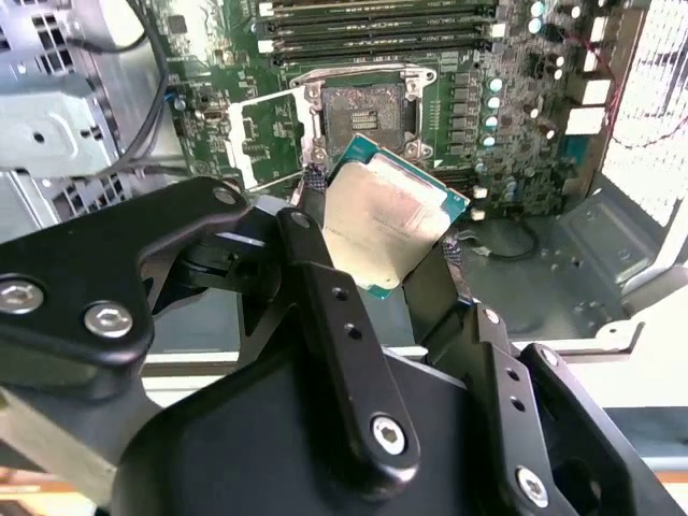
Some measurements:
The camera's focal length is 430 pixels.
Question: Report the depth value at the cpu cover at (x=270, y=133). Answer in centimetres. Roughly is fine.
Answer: 32

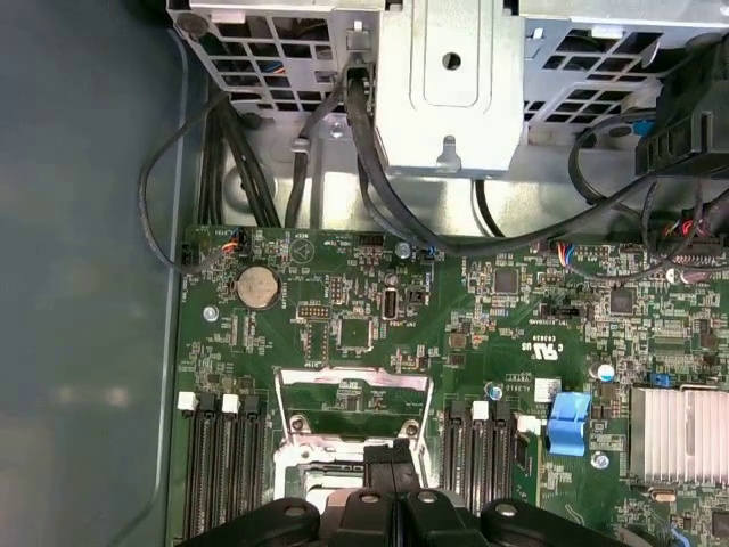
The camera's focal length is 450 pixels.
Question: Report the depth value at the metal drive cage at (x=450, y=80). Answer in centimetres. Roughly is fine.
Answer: 15

